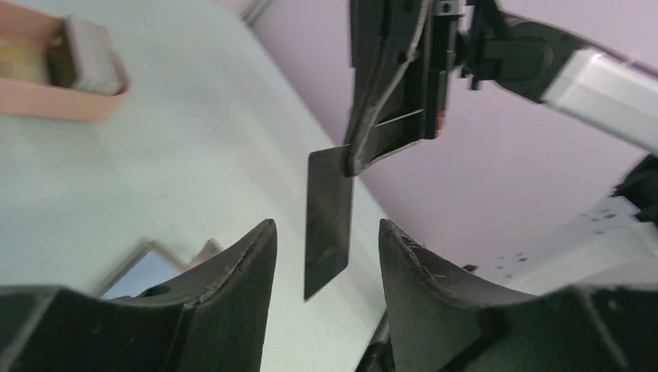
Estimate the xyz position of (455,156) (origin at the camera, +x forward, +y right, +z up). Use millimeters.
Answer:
(735, 276, 69)

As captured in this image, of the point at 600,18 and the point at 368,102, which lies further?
the point at 600,18

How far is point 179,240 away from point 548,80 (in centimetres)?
36.2

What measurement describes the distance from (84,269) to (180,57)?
36.4 cm

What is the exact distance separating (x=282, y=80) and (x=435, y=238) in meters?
0.511

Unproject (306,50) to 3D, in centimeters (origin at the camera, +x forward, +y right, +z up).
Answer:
(82.1, -6.1, 33.8)

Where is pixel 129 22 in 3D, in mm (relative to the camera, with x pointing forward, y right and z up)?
(460, -280, 230)

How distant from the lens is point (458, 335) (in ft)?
0.181

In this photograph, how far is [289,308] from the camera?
37.6 centimetres

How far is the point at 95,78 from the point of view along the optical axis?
29.1 cm

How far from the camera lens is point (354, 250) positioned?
0.552 meters

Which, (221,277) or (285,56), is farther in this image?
(285,56)

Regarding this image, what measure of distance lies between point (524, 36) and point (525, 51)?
1.3cm

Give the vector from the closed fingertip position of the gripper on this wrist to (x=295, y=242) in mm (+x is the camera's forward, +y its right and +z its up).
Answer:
(302, -47, -57)

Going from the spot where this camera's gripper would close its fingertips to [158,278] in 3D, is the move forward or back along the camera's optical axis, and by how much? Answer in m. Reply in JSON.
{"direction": "forward", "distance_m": 0.137}

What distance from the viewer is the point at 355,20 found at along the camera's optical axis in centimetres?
22.8

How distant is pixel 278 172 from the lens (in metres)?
0.520

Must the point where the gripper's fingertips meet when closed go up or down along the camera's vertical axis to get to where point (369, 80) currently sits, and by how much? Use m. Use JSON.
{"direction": "up", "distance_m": 0.086}

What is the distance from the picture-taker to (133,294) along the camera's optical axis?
0.866ft

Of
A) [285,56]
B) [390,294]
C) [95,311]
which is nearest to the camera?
[95,311]

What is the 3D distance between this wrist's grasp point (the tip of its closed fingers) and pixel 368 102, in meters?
0.097

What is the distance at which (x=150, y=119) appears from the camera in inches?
15.11

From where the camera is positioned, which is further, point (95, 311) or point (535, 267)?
point (535, 267)

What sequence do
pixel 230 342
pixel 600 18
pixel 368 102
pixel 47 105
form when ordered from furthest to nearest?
pixel 600 18 → pixel 47 105 → pixel 368 102 → pixel 230 342

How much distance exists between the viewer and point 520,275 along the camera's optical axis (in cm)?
40.8

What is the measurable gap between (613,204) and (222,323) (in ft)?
1.510

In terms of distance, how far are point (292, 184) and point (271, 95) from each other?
226mm
